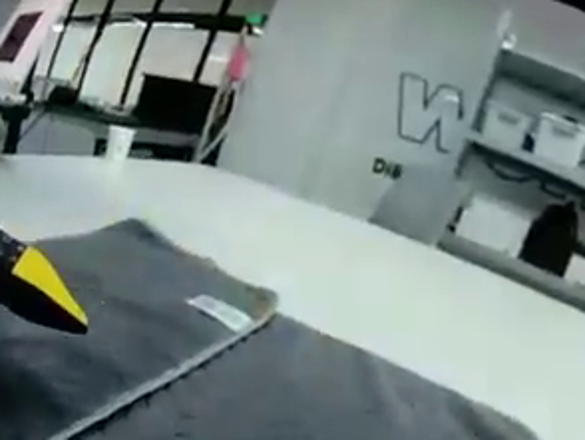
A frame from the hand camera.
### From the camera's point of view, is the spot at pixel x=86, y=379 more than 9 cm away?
yes

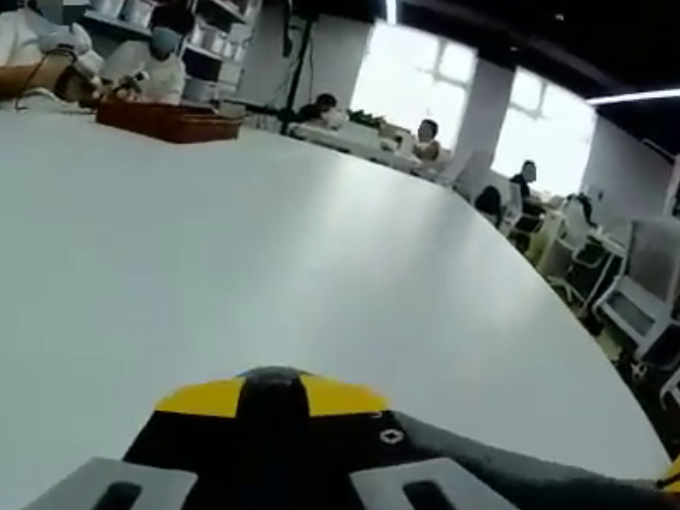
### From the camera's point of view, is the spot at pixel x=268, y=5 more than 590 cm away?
no

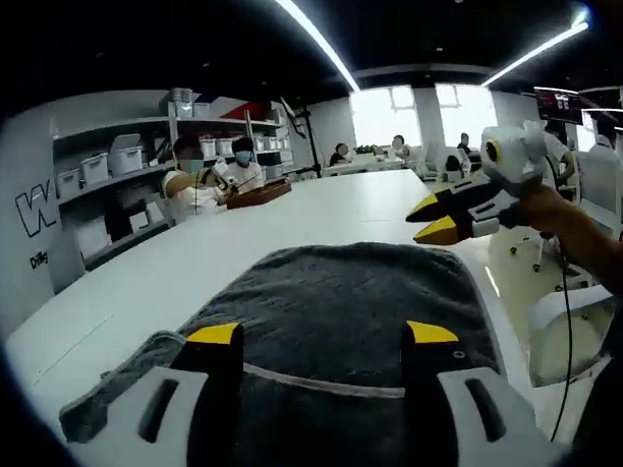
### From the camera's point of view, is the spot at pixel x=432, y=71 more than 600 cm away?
no

